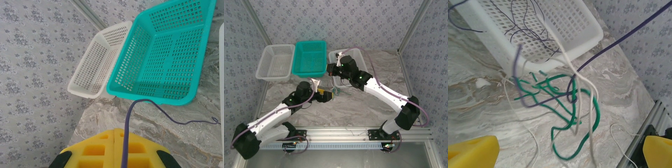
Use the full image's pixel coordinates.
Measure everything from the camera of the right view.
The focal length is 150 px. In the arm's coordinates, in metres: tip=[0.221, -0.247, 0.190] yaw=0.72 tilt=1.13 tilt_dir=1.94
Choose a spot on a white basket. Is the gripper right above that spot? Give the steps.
White basket: pixel (571, 25)
Where the gripper would land: (501, 165)
Gap right in the image: about 0.079 m
Gap up in the image: about 0.323 m
Image right, in the arm's axes = (cos(yaw), sin(yaw)) = (cos(0.72), sin(0.72)) = (0.752, 0.659)
Image up, in the arm's axes = (-sin(yaw), cos(yaw)) = (-0.659, 0.752)
Move = gap right * image right + gap up * image up = 0.079 * (0.752, 0.659) + 0.323 * (-0.659, 0.752) = (-0.153, 0.295) m
New position = tip + move = (0.221, -0.247) + (-0.153, 0.295) = (0.068, 0.048) m
Distance to move = sqrt((-0.153)^2 + 0.295^2) = 0.332 m
Lined up (within 0.02 m)? 0.332 >= 0.02, so no
